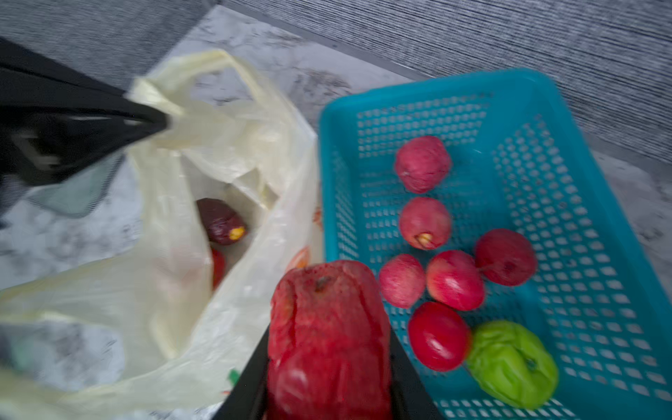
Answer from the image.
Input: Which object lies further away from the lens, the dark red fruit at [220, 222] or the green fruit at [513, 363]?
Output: In terms of distance to the camera, between the dark red fruit at [220, 222] and the green fruit at [513, 363] the larger belongs to the dark red fruit.
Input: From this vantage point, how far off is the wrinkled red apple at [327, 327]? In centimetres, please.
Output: The wrinkled red apple at [327, 327] has a depth from the camera of 6.3 centimetres.
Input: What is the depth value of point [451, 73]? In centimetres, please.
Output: Point [451, 73] is at a depth of 38.8 centimetres.
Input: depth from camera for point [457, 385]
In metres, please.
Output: In camera coordinates, point [457, 385] has a depth of 0.257 metres.
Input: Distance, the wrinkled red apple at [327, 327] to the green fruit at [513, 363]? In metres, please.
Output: In the real scene, the wrinkled red apple at [327, 327] and the green fruit at [513, 363] are separated by 0.248 metres, point to point.
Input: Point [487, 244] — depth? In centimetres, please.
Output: In this image, the depth of point [487, 244] is roughly 26.5 centimetres.
